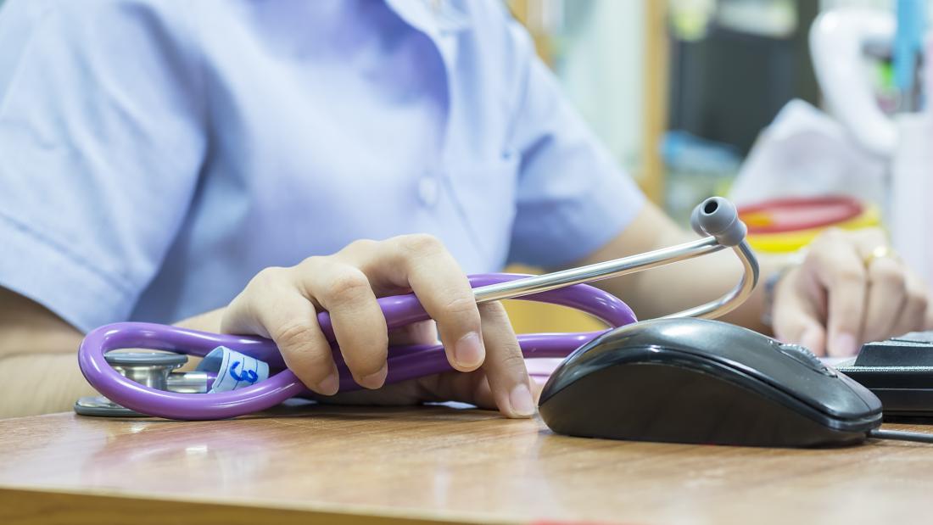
Q1. Is the mouse button at pixel (801, 383) or the stethoscope at pixel (420, 360) the nearer one?
A1. mouse button

Q2. Along its longest axis, how long is the black computer mouse at pixel (705, 388)? Answer in centimeters. Number only.
A2. 11.1

Q3. how long is the mouse button at pixel (801, 383) actually, not in the image
Answer in centimeters. Number only.
A3. 5.4

Q4. Now find how far the mouse button at pixel (801, 383) is from the black computer mouse at pixel (705, 388). Answer in centimeters. Number only.
A4. 3.2

